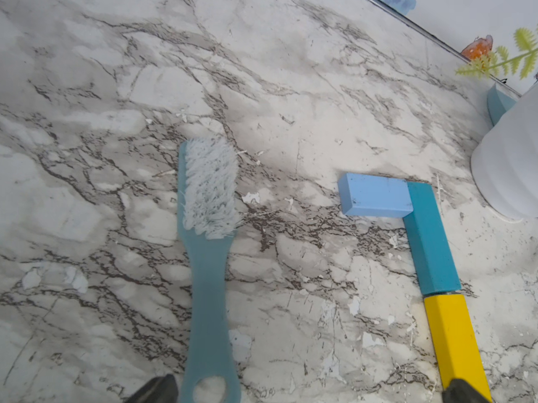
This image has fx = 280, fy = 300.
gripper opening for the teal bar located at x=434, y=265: 31 millimetres
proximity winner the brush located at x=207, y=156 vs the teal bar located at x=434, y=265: The brush
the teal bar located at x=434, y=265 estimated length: 90 millimetres
